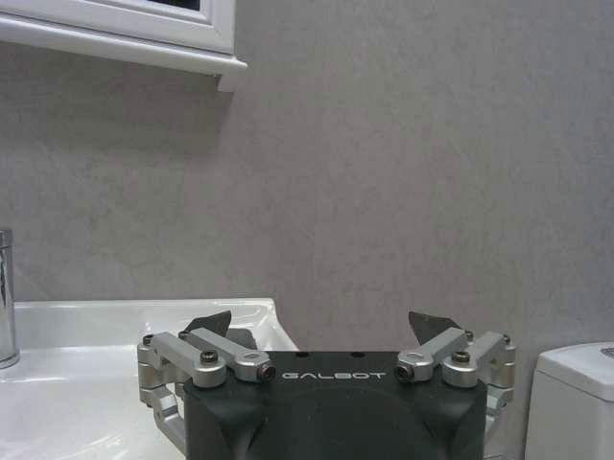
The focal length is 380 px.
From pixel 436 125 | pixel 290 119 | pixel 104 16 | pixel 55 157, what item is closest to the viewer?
pixel 104 16

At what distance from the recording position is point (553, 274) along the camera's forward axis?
3.035 ft

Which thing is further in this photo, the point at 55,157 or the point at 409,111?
the point at 409,111

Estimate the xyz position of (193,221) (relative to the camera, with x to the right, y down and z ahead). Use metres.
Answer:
(-0.190, -0.019, 0.650)

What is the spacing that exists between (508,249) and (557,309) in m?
0.23

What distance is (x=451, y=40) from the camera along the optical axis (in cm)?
78.0

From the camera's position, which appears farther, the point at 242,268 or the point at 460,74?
the point at 460,74

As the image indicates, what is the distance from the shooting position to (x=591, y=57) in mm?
903

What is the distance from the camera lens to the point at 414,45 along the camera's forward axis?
0.75m

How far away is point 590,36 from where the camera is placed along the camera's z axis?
35.25 inches

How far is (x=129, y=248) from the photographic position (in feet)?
2.04

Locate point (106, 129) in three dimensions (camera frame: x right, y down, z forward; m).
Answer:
(-0.314, -0.165, 0.594)

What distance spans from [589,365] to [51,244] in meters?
1.12

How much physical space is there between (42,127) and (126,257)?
0.23m

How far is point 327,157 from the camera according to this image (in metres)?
0.72

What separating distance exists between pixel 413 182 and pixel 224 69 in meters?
0.44

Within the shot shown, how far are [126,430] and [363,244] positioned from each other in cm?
50.3

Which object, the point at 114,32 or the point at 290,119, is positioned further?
the point at 290,119

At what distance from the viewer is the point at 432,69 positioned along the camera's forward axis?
77.1 cm

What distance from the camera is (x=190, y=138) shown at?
63.6 centimetres

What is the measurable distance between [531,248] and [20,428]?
1025 mm

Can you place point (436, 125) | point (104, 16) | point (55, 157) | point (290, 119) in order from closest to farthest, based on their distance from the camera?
point (104, 16)
point (55, 157)
point (290, 119)
point (436, 125)

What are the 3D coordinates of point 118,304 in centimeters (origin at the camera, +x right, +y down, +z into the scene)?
(-30.0, 11.6, 60.7)
